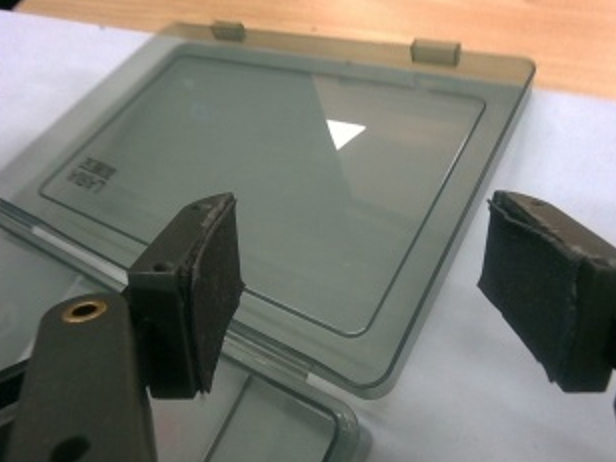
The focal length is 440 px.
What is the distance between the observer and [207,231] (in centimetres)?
8.6

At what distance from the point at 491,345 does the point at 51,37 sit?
0.36 meters

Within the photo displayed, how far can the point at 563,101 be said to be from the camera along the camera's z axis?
0.16 m

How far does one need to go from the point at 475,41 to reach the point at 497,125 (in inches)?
3.04

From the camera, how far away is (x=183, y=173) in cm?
21.1

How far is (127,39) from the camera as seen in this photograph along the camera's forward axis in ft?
0.95

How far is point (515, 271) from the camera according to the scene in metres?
0.09

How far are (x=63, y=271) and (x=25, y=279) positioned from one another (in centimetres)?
1.5

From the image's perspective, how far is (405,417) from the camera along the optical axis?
0.13 m

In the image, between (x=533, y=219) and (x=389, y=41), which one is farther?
(x=389, y=41)

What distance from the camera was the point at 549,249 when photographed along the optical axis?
7.7 cm

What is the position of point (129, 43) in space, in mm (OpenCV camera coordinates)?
(-115, -122, 287)

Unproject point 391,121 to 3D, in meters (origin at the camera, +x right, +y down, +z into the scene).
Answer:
(0.035, -0.046, 0.180)

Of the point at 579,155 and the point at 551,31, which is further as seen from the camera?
the point at 551,31

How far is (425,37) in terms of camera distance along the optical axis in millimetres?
227

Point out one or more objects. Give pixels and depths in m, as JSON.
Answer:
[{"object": "lid", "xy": [289, 175], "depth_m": 0.187}]

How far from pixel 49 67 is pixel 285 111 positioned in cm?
20.4

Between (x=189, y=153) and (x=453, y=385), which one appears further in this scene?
(x=189, y=153)
